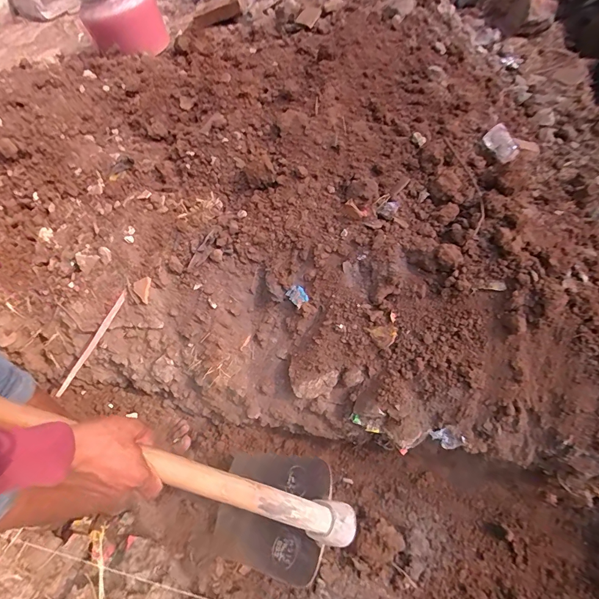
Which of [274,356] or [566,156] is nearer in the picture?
[274,356]

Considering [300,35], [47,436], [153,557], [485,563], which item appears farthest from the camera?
[300,35]

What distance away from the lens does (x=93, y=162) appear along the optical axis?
787 mm

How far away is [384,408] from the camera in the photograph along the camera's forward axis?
64.1cm

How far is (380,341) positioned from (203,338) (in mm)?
342

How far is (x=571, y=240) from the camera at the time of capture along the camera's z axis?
671 mm

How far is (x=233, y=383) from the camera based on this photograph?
737 mm

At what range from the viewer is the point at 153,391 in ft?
2.649

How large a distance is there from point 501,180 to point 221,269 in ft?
1.742

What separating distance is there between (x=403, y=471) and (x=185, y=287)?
608 millimetres

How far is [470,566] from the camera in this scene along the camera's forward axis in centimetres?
72.0

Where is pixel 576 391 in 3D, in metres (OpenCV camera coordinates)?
(0.452, 0.150, 0.596)

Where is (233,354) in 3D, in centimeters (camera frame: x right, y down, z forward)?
(-13.2, 11.0, 72.1)

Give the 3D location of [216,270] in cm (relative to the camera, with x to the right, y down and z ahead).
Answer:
(-16.2, -5.6, 69.9)

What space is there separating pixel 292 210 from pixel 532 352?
482 mm

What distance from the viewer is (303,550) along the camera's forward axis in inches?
21.25

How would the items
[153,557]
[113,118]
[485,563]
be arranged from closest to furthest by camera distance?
[153,557]
[485,563]
[113,118]

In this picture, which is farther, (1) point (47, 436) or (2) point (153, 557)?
(2) point (153, 557)

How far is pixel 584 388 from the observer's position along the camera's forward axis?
1.941 feet

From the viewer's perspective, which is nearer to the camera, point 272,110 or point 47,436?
point 47,436

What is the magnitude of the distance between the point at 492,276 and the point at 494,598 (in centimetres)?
61.0

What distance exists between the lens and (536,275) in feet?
1.880

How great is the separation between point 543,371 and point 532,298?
0.422 ft
